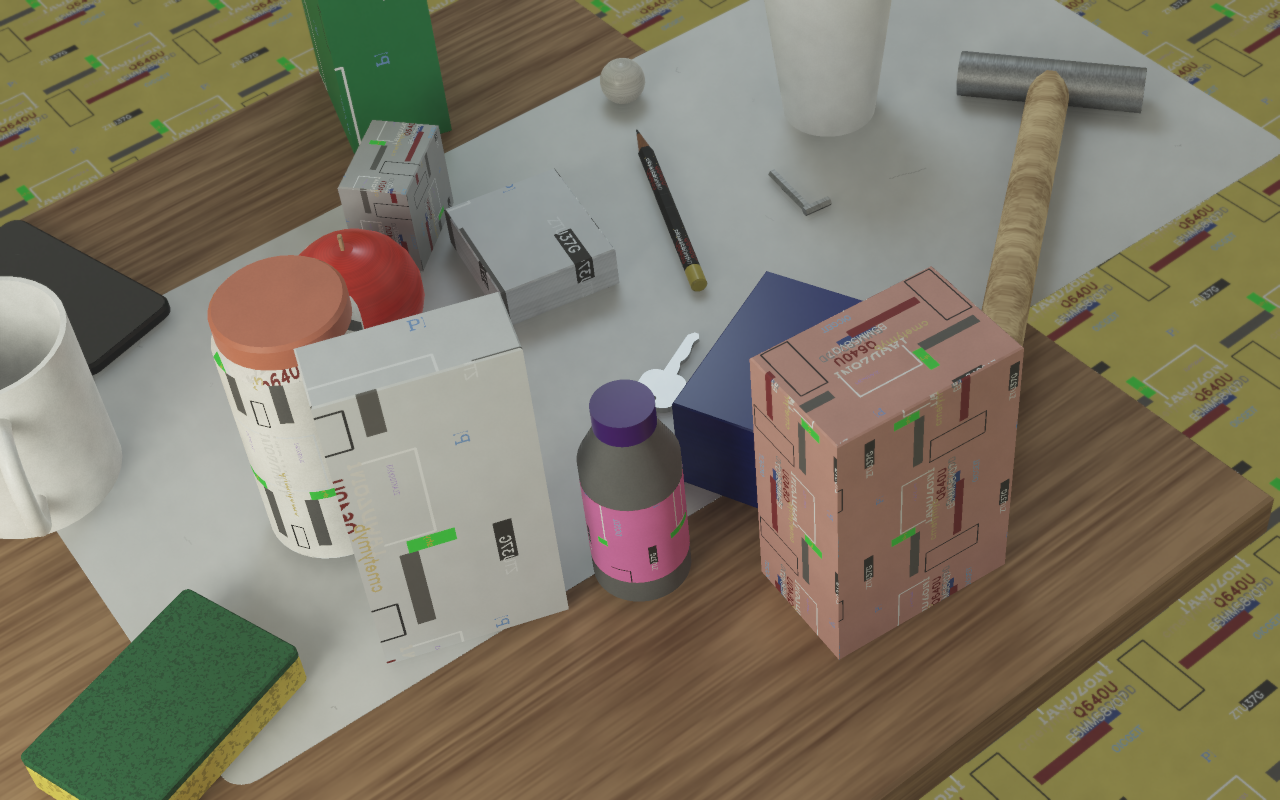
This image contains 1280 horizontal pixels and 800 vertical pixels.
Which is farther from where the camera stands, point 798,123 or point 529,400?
point 798,123

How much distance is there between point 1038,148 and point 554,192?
0.915 ft

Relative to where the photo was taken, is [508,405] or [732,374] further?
[732,374]

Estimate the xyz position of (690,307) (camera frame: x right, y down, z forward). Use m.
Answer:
(0.028, -0.052, 1.078)

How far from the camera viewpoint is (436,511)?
0.862 metres

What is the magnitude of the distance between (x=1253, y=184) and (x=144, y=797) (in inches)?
77.07

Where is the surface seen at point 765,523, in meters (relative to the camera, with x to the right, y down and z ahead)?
(0.059, 0.058, 0.912)

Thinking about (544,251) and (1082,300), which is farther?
(1082,300)

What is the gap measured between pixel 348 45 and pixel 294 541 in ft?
1.073

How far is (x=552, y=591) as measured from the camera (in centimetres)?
92.6

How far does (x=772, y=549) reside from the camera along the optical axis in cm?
91.9

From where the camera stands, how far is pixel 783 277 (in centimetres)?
100.4

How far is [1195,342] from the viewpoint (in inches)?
90.26

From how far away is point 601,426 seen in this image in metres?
0.867

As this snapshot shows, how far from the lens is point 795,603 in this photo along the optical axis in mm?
924

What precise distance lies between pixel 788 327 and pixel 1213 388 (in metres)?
1.393

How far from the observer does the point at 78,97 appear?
110.51 inches
